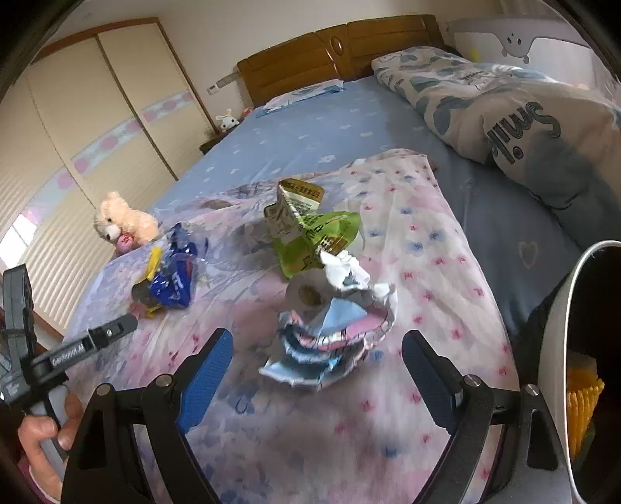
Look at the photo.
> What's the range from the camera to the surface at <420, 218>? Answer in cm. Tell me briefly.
19.0 cm or so.
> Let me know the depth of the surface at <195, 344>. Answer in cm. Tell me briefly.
Estimated at 18.5 cm.
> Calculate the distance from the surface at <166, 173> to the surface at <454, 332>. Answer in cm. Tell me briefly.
About 213.3 cm.
